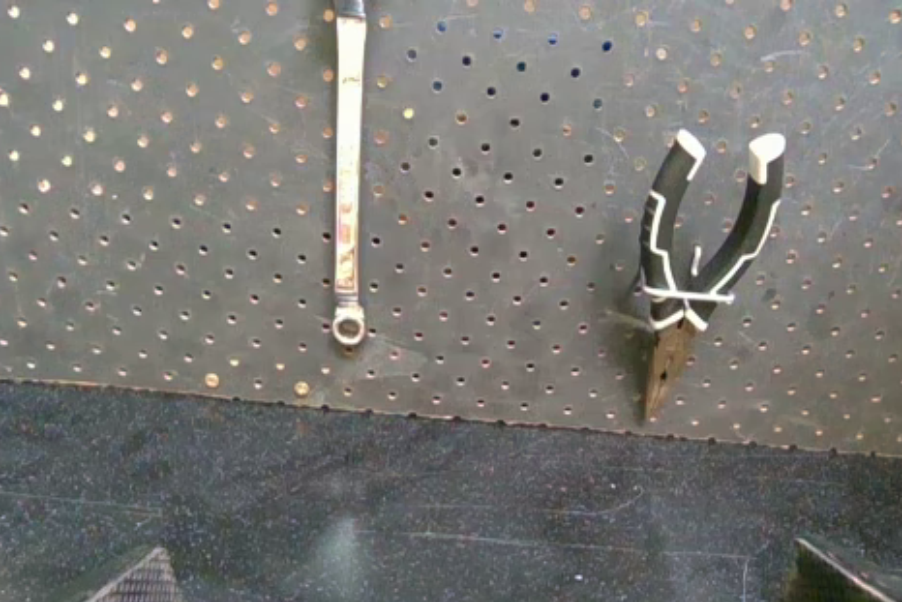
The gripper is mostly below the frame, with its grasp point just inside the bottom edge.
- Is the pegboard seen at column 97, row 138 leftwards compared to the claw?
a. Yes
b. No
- a
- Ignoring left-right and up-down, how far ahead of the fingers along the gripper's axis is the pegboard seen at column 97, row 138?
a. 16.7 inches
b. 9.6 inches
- b
